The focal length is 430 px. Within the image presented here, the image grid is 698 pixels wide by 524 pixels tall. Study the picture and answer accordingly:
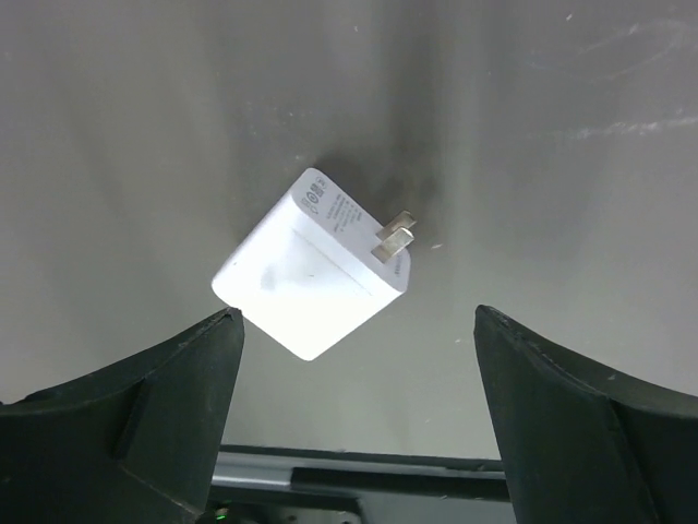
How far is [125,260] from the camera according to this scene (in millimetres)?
210

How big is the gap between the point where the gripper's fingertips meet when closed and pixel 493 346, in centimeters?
4.7

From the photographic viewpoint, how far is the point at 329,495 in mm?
288

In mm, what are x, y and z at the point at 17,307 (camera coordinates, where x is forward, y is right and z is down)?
(245, -196, 26)

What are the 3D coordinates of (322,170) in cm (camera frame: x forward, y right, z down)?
(16.6, -1.3, -3.6)

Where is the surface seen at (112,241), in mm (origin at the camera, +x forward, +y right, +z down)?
(205, -117, -10)

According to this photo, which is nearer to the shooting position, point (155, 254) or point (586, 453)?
point (586, 453)

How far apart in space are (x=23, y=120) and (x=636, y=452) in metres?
0.23

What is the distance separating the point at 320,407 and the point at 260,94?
0.17 m

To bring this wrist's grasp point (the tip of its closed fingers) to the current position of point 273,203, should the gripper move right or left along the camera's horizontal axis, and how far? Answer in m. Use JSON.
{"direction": "left", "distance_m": 0.035}

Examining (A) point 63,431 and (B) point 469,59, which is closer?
(A) point 63,431

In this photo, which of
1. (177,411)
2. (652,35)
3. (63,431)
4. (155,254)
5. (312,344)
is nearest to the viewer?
(63,431)

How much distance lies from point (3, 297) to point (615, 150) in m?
0.31

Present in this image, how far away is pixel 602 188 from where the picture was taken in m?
0.15

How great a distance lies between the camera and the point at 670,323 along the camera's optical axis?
0.18 meters

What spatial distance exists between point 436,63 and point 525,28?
0.091 feet

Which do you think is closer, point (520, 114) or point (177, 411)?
point (177, 411)

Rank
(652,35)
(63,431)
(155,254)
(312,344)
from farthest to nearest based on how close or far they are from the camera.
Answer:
1. (155,254)
2. (312,344)
3. (652,35)
4. (63,431)

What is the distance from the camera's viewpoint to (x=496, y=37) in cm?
13.1

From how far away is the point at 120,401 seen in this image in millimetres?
76

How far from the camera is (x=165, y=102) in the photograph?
6.37 inches

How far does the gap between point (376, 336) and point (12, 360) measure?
0.811 ft

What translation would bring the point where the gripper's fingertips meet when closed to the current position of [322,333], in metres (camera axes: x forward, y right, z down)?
(0.017, -0.014, 0.008)

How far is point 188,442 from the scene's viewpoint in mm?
104

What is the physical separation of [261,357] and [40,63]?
0.16 m

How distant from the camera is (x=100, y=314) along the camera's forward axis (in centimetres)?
23.6

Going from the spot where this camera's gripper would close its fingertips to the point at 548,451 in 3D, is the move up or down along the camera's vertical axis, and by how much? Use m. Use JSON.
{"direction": "down", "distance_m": 0.021}
